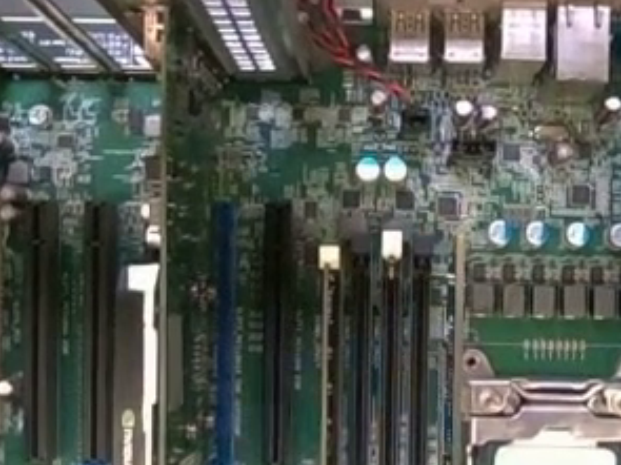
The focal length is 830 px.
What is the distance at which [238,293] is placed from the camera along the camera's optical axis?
291mm

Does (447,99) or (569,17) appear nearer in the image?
(569,17)

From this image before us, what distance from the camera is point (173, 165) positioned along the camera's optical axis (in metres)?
0.23

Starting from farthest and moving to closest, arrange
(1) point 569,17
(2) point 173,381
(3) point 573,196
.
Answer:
(3) point 573,196
(1) point 569,17
(2) point 173,381

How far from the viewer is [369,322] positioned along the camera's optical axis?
282mm

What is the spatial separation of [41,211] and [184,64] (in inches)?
3.24

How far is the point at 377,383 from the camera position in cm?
28.0

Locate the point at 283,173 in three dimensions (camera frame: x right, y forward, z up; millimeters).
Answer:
(-9, 295, 20)

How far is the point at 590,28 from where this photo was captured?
26.2 cm

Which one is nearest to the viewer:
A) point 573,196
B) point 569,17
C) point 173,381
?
point 173,381

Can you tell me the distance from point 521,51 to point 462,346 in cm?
9.8

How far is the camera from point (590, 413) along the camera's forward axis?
27.2 centimetres

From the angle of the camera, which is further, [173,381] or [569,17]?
[569,17]

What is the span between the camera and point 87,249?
11.34 inches

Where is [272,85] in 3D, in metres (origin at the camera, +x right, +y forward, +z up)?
(-0.012, 0.298, 0.050)

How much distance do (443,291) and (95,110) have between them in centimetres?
13.6

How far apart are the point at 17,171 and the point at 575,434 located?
0.21 m

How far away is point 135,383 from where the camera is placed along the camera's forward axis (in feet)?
0.72

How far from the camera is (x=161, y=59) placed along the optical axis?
0.746 feet

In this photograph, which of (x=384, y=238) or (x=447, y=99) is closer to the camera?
(x=384, y=238)

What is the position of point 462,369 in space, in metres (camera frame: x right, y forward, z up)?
(0.052, 0.280, -0.047)

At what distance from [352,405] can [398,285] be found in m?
0.04
